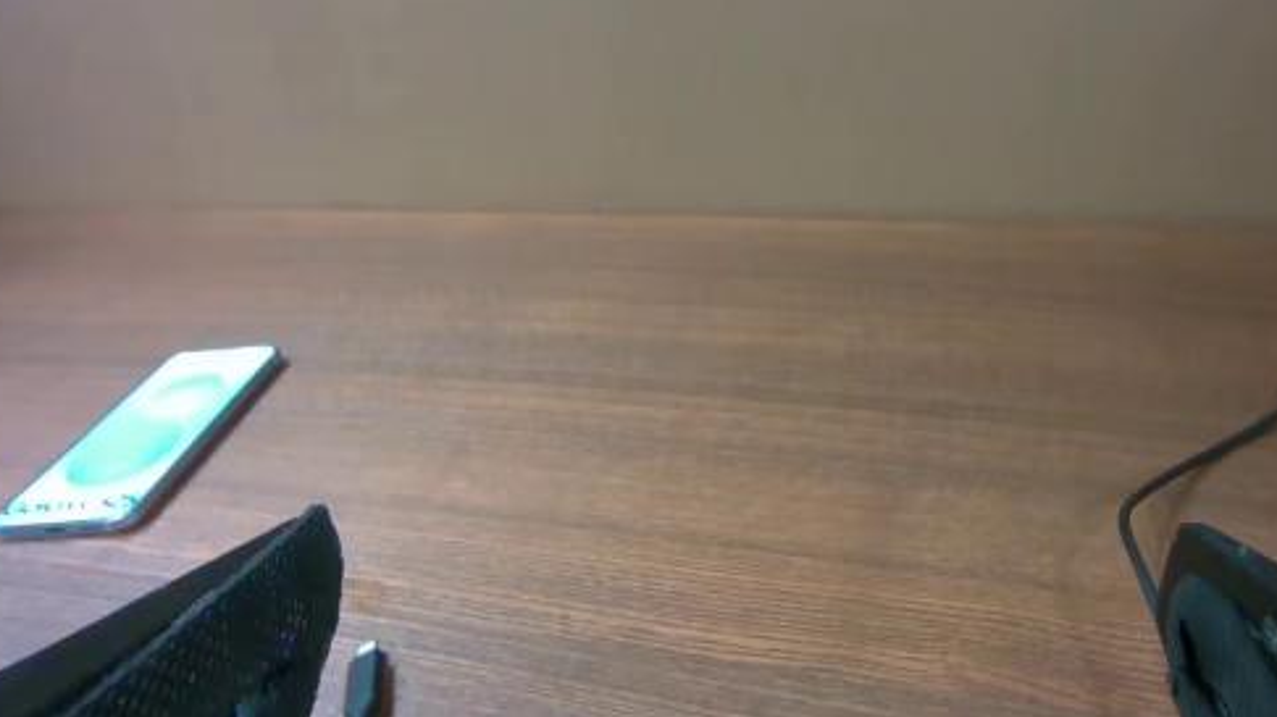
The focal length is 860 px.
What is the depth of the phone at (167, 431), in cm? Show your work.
Real span ≈ 14.2 cm
Edges: (52, 536), (264, 344)
Span in the image = √((264 − 52)² + (536 − 344)²) = 286 px
Distance = focal length × real span / span in the image = 860 × 14.2 / 286 = 42.7 cm
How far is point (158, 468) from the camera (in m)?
0.405
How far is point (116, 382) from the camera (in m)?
0.499
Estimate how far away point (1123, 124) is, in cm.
56.0
